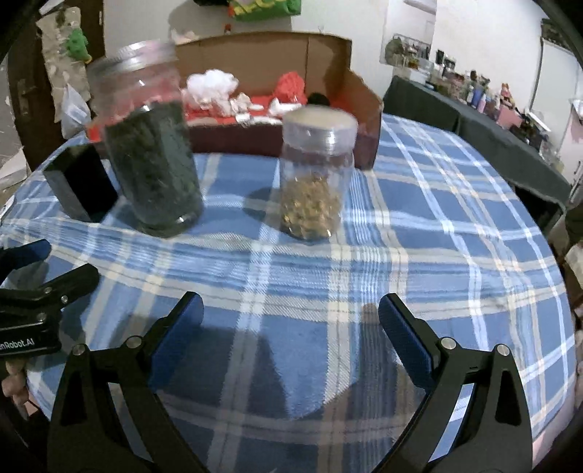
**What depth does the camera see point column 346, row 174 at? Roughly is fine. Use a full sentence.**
Point column 346, row 174 sits 12 cm from the camera.

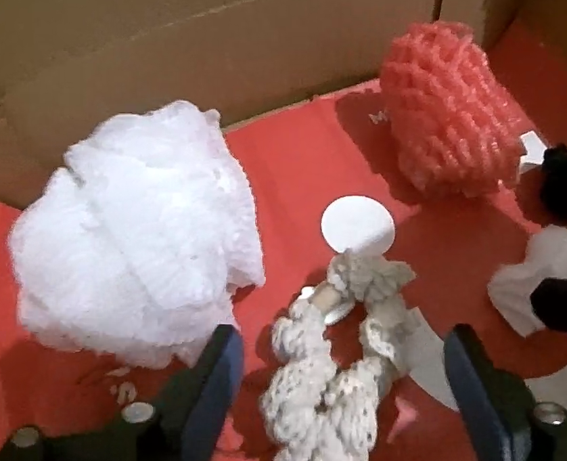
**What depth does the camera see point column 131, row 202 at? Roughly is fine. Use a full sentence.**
Point column 131, row 202 sits 11 cm from the camera.

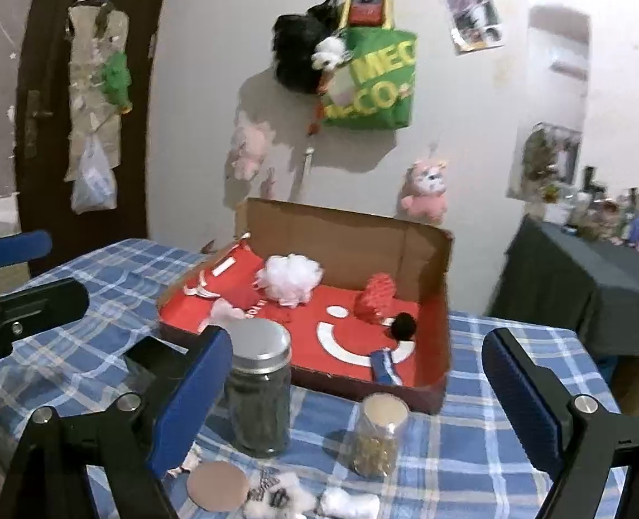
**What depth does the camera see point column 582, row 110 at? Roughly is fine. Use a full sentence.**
Point column 582, row 110 sits 99 cm from the camera.

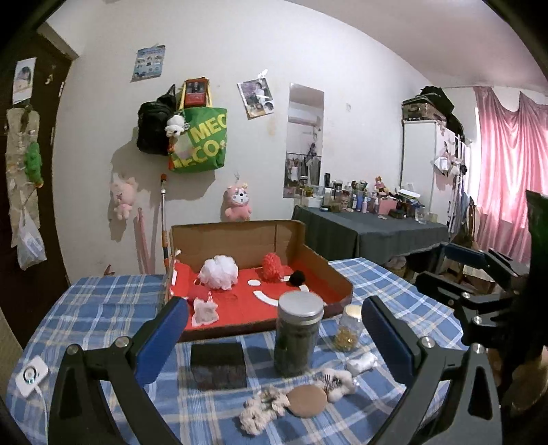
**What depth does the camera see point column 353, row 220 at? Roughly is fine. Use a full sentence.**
Point column 353, row 220 sits 116 cm from the camera.

